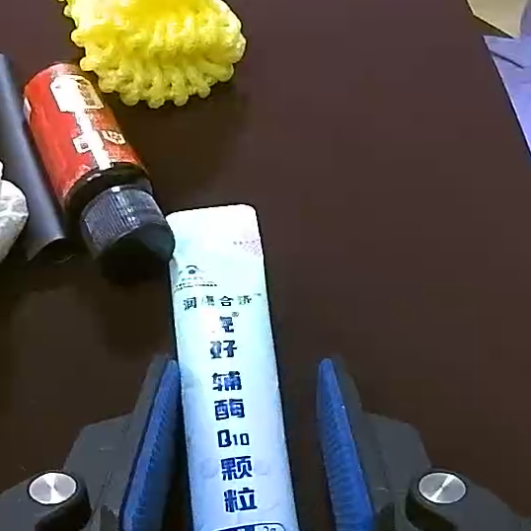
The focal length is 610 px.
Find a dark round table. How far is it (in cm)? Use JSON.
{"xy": [347, 141], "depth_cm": 17.8}
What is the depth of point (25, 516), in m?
0.07
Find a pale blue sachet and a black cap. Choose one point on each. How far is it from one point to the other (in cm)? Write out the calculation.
Pale blue sachet: at (239, 378), depth: about 11.5 cm
Black cap: at (124, 224), depth: about 13.4 cm
Offset in the image plane: about 3.9 cm
Depth offset = 13.4 - 11.5 = 1.9 cm
Distance = sqrt(offset in the image plane^2 + depth offset^2) = sqrt(3.9^2 + 1.9^2) = 4.3 cm
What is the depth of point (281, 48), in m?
0.21
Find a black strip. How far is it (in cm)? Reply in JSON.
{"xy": [27, 161], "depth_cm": 16.1}
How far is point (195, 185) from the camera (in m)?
0.17
